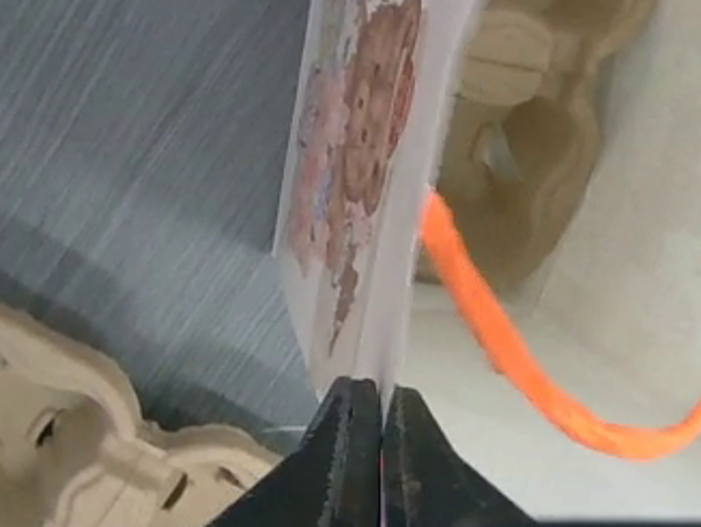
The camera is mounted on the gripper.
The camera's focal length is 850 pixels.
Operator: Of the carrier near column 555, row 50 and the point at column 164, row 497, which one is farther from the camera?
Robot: The point at column 164, row 497.
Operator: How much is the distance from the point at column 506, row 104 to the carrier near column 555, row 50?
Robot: Approximately 0.027 metres.
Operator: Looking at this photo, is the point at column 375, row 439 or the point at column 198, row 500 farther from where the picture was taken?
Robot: The point at column 198, row 500.
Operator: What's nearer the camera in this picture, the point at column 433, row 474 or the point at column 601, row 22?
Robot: The point at column 433, row 474.
